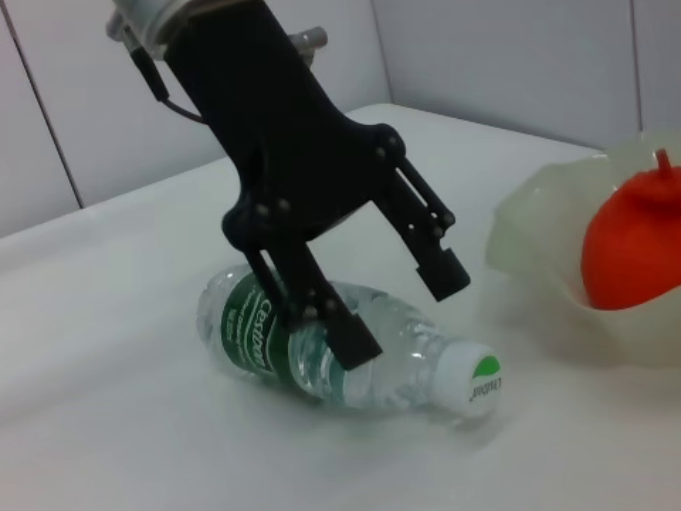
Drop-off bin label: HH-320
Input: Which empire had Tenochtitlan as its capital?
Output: Tenochtitlan was the capital of the Aztec Empire.
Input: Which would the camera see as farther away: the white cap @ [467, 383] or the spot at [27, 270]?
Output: the spot at [27, 270]
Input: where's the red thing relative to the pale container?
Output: The red thing is in the pale container.
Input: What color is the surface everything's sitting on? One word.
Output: White
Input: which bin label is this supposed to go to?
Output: Bin HH-320
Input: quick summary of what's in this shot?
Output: A black two-fingered gripper hovers over a clear plastic bottle lying on its side on a white surface, with a red item in a pale bowl at the right.
